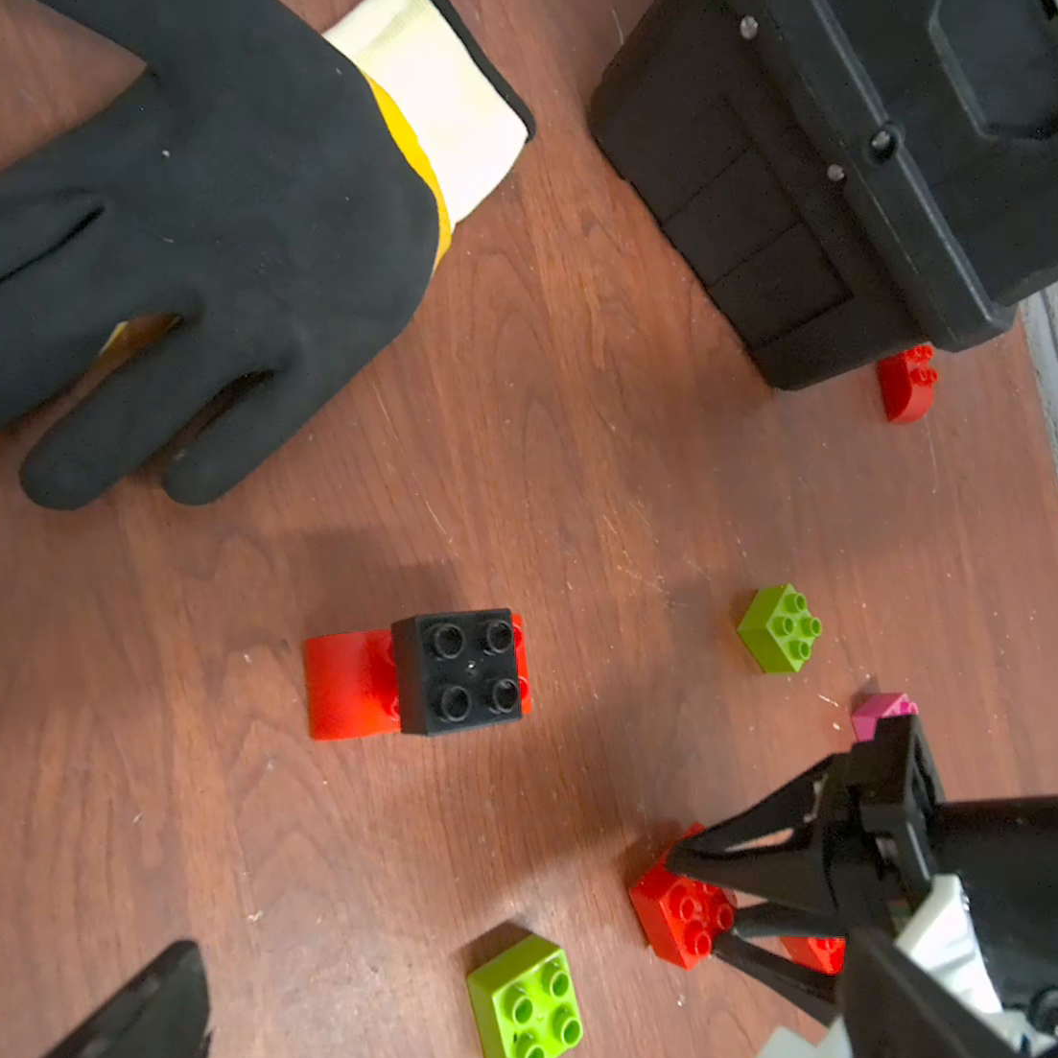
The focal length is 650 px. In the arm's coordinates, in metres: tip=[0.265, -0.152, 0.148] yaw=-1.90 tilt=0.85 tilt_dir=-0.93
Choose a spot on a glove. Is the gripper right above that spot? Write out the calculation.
Glove: pixel (253, 202)
Going straight down, the gripper lands at: (300, 834)
Gap right in the picture ≈ -0.032 m
Gap up in the picture ≈ 0.192 m
Picture right, in the arm's axes = (cos(yaw), sin(yaw)) = (cos(-1.90), sin(-1.90)) = (-0.323, -0.946)
Picture up, in the arm's axes = (-sin(yaw), cos(yaw)) = (0.946, -0.323)
Move = gap right × picture right + gap up × picture up = -0.032 × (-0.323, -0.946) + 0.192 × (0.946, -0.323) = (0.192, -0.032) m
Target = tip + move = (0.265, -0.152) + (0.192, -0.032) = (0.457, -0.184) m
Length of the move = √(0.192² + (-0.032)²) = 0.195 m
Lined up (within 0.02 m)? 0.195 ≥ 0.02, so no
